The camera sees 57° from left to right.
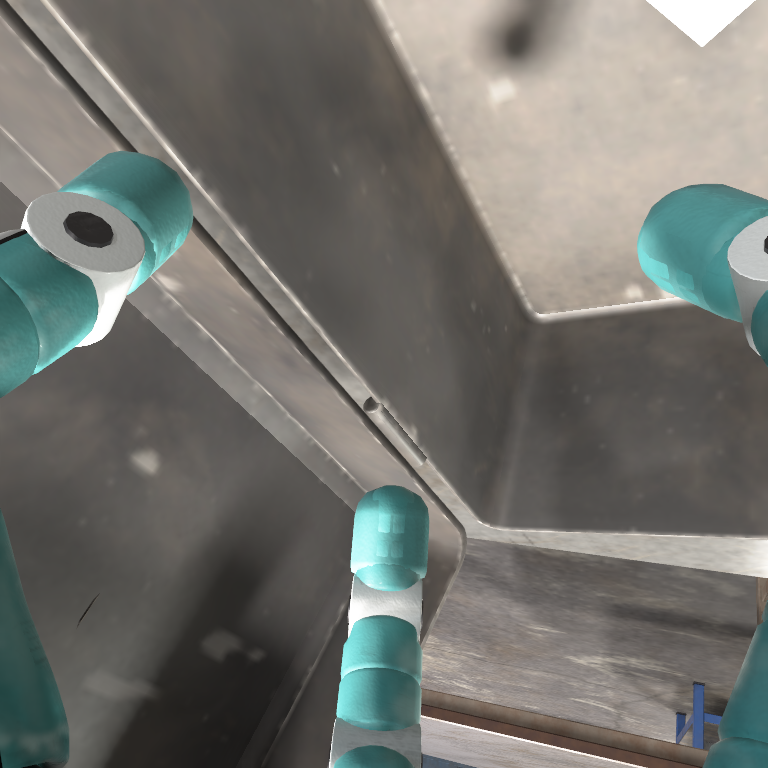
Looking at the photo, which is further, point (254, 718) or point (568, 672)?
point (568, 672)

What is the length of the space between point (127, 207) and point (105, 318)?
14mm

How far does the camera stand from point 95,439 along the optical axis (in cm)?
23.5

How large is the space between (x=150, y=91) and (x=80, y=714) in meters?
0.204

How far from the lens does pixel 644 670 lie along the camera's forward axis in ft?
11.667

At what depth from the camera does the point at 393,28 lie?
266 mm

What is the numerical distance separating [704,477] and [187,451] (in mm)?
208

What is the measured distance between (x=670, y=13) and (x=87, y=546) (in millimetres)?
254

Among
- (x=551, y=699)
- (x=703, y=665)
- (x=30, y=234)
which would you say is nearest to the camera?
(x=30, y=234)

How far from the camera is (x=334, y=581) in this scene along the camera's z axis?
33.8 cm

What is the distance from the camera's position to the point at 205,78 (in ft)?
0.623

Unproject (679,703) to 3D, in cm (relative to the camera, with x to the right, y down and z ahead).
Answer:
(162.7, 175.9, 390.5)

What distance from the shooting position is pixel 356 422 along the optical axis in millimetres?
262

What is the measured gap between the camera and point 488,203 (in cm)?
32.4

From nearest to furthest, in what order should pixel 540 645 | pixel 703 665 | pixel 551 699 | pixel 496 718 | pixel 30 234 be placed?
pixel 30 234 → pixel 496 718 → pixel 703 665 → pixel 540 645 → pixel 551 699

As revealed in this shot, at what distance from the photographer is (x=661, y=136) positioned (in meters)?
0.275

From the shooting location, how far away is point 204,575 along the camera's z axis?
27.8 centimetres

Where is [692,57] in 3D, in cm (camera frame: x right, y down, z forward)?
(10.7, -11.4, 24.7)

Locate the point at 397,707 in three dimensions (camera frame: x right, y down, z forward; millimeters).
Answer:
(2, 55, 121)

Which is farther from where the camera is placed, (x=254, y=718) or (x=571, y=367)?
(x=571, y=367)

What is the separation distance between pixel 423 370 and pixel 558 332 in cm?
11.7

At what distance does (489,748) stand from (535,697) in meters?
3.232

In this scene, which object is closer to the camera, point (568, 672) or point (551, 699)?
point (568, 672)
